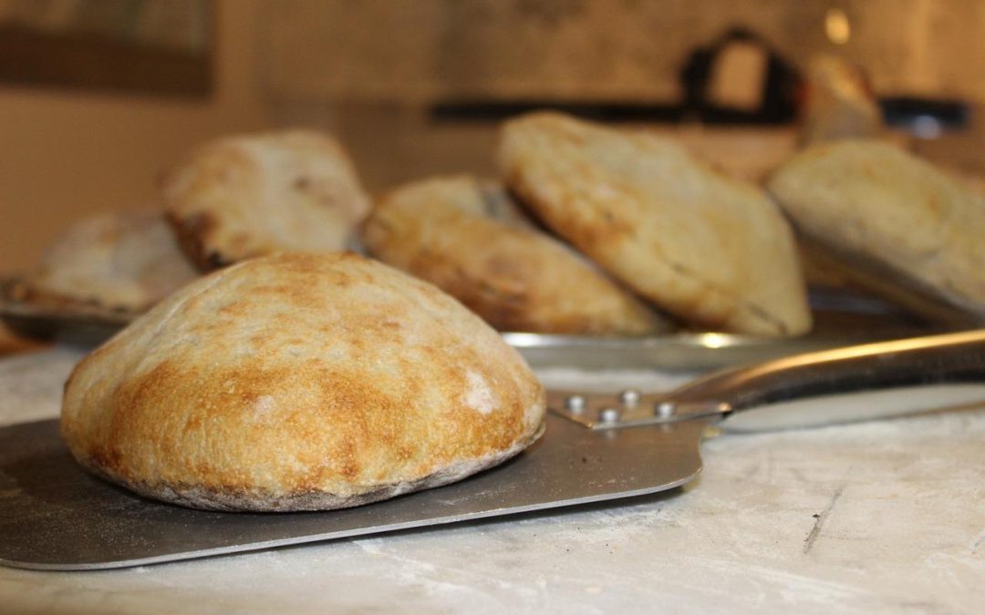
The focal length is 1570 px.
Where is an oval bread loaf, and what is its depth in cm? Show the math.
Pixel: (302, 392)
Edges: (65, 404), (533, 380)
Apparent span = √((533 − 65)² + (404 − 380)²) = 469 px
Actual span ≈ 17.0 cm
Distance = focal length × actual span / apparent span = 1570 × 17.0 / 469 = 56.9 cm
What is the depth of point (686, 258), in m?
0.787
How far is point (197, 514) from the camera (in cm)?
55.5
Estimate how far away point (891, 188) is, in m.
0.805
